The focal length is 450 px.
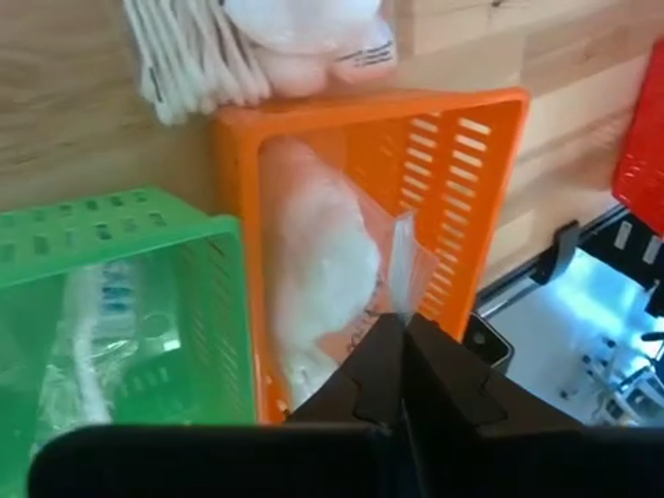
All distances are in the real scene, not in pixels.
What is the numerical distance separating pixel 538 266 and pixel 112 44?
338 millimetres

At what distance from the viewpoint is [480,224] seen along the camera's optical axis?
0.636 feet

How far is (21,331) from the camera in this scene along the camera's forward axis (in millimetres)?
164

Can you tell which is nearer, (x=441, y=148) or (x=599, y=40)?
(x=441, y=148)

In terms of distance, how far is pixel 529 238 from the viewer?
1.087ft

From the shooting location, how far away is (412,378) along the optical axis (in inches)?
3.31

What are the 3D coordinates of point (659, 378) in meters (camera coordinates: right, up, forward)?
(2.738, -1.083, 3.511)

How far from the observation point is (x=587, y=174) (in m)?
0.329

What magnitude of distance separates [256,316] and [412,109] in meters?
0.079

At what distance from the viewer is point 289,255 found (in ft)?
0.446

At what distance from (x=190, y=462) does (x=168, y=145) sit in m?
0.144

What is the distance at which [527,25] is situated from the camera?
22.0 centimetres

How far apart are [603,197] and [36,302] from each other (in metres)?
0.395

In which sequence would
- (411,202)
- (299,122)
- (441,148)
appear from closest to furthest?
1. (299,122)
2. (441,148)
3. (411,202)

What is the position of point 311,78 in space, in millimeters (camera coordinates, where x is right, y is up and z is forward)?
(-6, 57, 151)

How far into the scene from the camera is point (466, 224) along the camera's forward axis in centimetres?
19.8

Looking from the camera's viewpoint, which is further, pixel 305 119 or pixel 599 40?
pixel 599 40

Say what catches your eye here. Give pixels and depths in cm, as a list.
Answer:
- orange tray [475, 152]: 18.2 cm
- white crinkly packet [314, 263]: 13.0 cm
